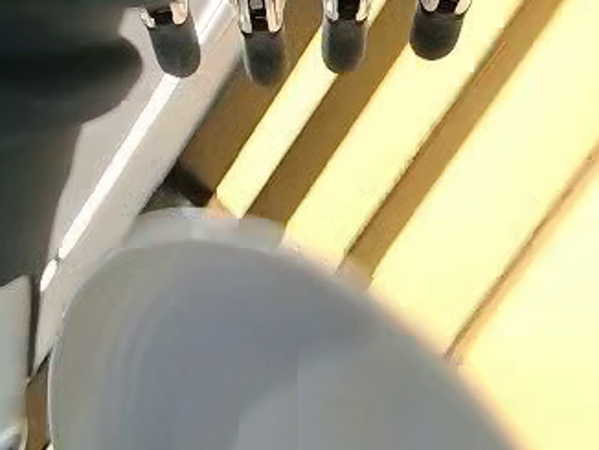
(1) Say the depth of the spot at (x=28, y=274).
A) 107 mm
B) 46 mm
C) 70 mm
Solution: C) 70 mm
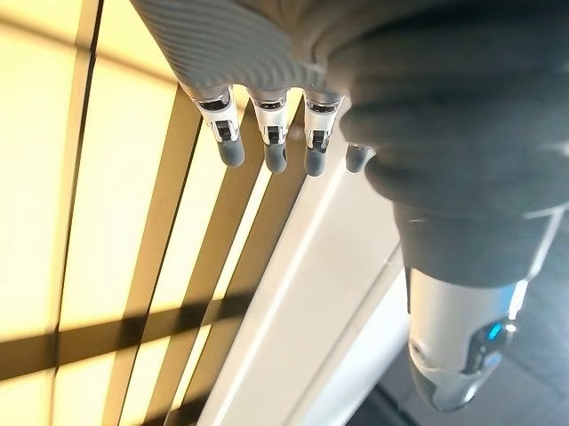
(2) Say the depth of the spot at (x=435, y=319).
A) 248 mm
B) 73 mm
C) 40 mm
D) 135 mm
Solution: B) 73 mm
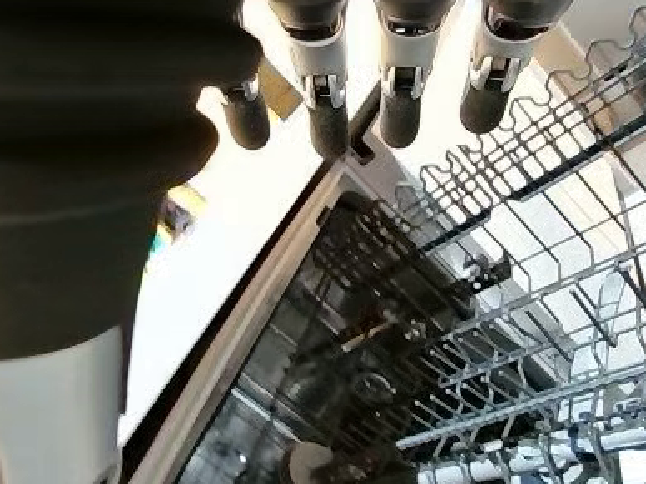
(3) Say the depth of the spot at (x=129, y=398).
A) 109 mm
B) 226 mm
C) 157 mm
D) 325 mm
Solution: D) 325 mm
